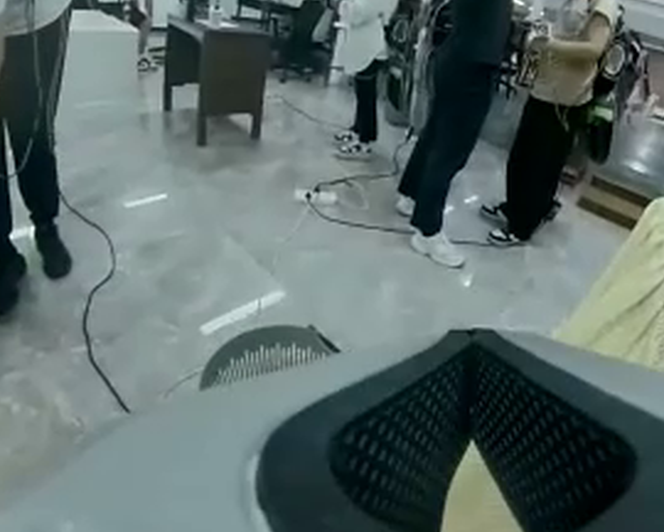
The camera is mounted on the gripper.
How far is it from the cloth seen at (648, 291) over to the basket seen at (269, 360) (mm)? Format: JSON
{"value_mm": 1004}
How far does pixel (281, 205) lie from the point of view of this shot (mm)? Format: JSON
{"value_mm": 2028}
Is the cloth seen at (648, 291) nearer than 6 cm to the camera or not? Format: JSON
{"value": false}
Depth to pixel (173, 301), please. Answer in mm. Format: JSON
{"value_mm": 1456}
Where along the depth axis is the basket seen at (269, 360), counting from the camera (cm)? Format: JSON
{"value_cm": 106.5}
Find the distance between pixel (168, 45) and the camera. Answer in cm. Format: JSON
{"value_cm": 254.6}
